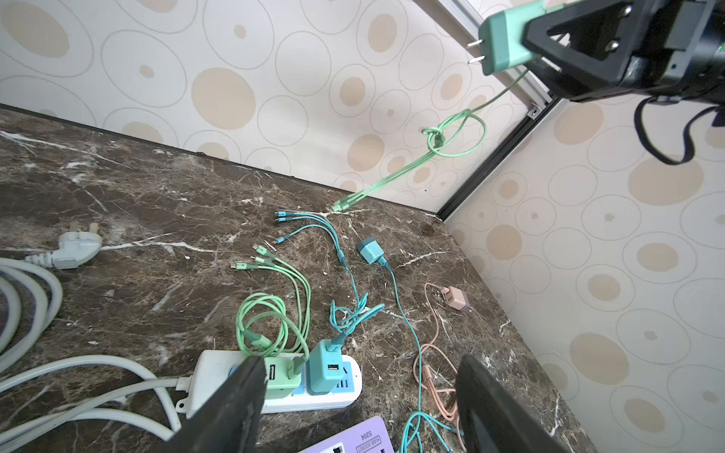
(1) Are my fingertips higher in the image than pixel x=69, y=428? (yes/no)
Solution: yes
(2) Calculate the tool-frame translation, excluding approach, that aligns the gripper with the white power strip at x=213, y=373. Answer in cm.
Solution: left: 14, then down: 15
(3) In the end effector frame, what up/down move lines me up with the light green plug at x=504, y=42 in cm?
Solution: up: 12
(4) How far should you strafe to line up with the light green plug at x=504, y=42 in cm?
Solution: right: 13
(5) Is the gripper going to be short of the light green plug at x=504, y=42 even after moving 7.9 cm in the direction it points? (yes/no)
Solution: yes
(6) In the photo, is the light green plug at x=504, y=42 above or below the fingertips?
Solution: above
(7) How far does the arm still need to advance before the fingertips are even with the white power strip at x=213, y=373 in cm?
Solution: 10
